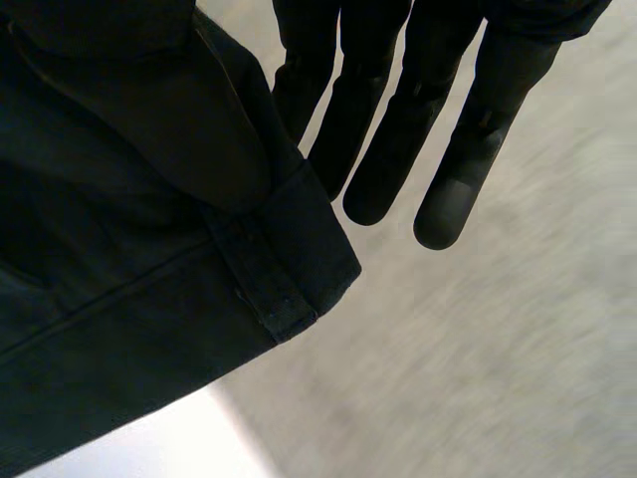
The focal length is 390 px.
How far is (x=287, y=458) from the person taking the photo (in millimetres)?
658

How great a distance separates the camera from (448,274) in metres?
0.624

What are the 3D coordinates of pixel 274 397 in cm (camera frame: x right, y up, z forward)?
(-7.0, -27.9, 67.2)

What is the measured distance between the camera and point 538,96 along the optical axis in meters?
0.619

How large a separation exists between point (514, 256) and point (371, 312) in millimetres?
238

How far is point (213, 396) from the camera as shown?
68.1 centimetres

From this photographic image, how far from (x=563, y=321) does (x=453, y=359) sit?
171mm

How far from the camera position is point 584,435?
55.9 cm

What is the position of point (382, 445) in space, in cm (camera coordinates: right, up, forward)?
(10.8, -33.6, 62.4)

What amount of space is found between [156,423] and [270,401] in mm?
193

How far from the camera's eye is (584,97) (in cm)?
60.6

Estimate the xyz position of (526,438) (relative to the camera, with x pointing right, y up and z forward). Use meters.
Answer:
(0.313, -0.301, 0.575)

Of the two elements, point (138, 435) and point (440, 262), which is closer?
point (138, 435)

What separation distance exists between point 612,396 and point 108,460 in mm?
676

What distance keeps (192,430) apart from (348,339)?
278mm

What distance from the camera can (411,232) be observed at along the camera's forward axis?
2.109 feet

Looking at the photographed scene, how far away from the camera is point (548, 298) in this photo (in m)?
0.589

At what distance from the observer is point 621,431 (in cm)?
54.8

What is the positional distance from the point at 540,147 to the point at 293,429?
0.611 meters
